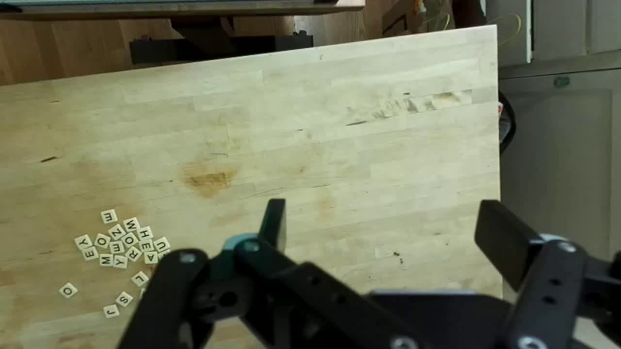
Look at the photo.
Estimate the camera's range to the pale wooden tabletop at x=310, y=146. 0.546m.
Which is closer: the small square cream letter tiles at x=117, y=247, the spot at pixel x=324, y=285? The spot at pixel x=324, y=285.
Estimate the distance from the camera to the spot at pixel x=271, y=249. 0.114m.
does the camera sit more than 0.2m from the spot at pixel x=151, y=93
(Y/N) Y.
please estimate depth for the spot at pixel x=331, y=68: 0.527m.
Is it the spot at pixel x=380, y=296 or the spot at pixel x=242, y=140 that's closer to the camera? The spot at pixel x=380, y=296.
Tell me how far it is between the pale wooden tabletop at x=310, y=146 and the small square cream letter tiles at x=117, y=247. 0.329m.
